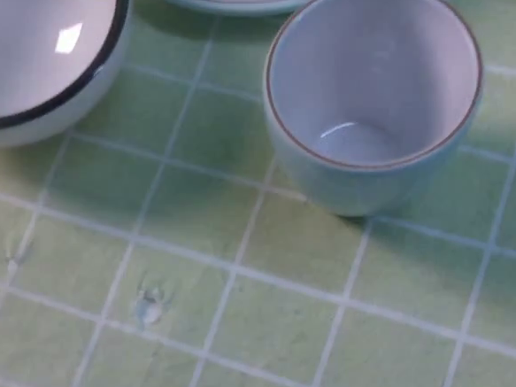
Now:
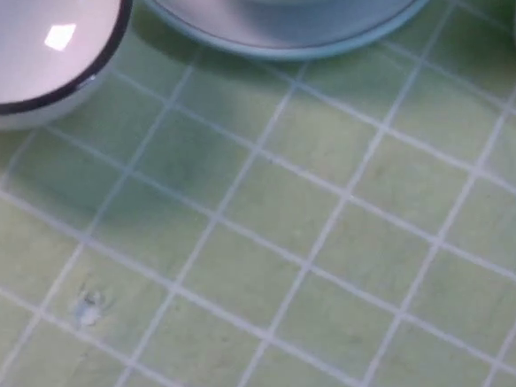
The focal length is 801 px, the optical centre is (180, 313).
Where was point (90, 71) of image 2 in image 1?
[99, 60]
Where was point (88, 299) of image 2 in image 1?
[148, 297]
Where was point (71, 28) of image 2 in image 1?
[77, 29]
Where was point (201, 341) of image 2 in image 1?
[272, 318]
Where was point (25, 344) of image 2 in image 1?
[92, 355]
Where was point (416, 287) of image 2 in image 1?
[499, 215]
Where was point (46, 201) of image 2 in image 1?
[90, 208]
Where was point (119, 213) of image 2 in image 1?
[165, 205]
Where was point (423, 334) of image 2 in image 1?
out of view
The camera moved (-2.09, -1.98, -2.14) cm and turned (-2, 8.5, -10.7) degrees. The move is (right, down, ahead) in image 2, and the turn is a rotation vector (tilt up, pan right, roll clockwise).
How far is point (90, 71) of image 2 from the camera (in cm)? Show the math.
In image 1: (99, 60)
Lens distortion: small
With the camera's turn undone = (99, 60) rotated by (2, -8.5, 10.7) degrees = (29, 1)
Disparity in y = 1 - 71 = -70 px
Pixels from centre = 1 - 313 = -312 px
Depth = (focal length * move down - pixels from centre * move ahead) / disparity = (801 * (-1.98) - (-312) * (-2.14)) / (-70) = (-1585.98 - 667.68) / (-70) = -2253.66 / (-70) = 32.2 cm
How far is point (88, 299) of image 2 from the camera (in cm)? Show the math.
In image 1: (148, 297)
Lens distortion: small
With the camera's turn undone = (148, 297) rotated by (2, -8.5, 10.7) degrees = (34, 252)
Disparity in x = 34 - 88 = -54 px
Pixels from centre = 34 - 180 = -146 px
Depth = (focal length * move right - pixels from centre * move ahead) / disparity = (801 * (-2.09) - (-146) * (-2.14)) / (-54) = (-1674.09 - 312.44) / (-54) = -1986.53 / (-54) = 36.8 cm
